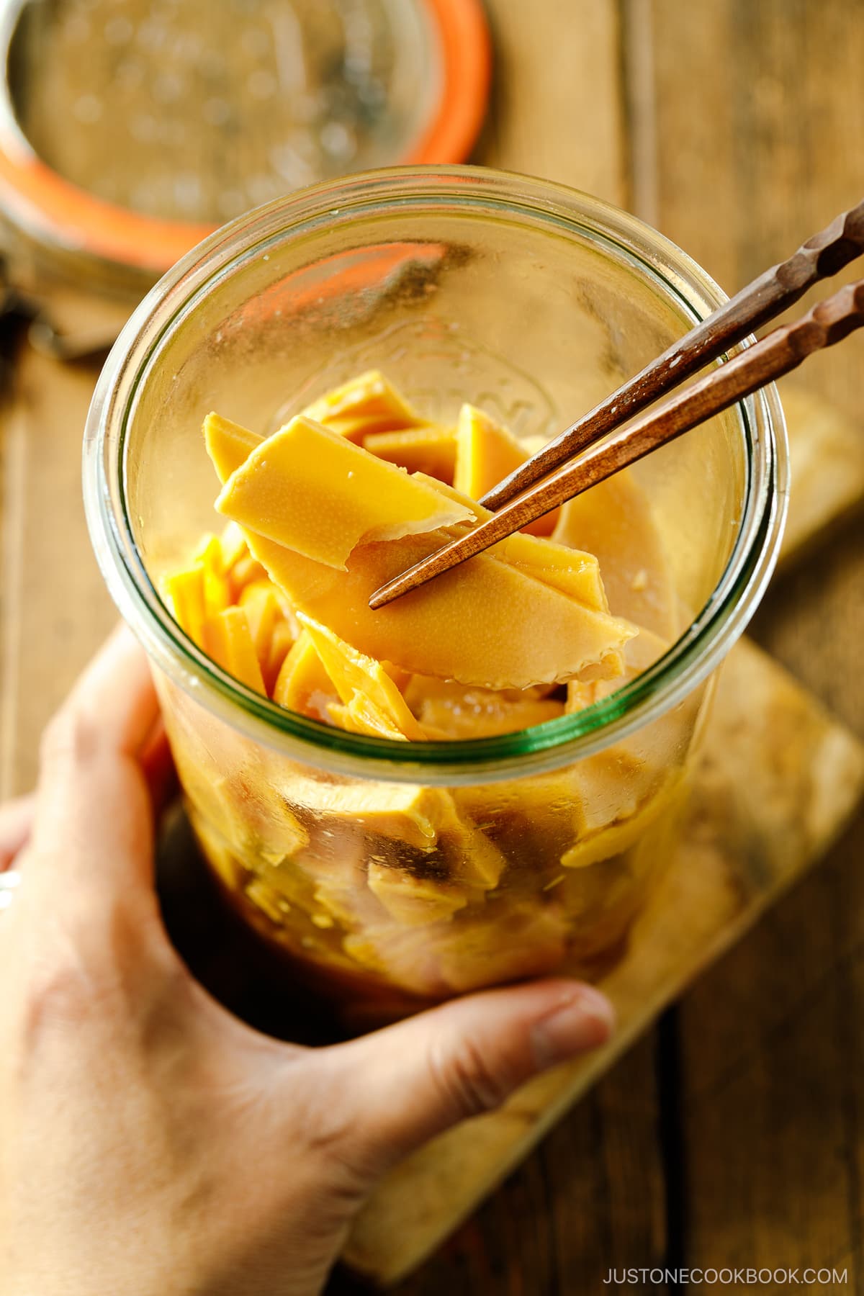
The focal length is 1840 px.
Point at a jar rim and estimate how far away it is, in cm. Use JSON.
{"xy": [456, 752], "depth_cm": 26.7}
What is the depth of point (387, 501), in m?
0.278
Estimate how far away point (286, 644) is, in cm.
30.6
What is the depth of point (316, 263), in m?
0.317
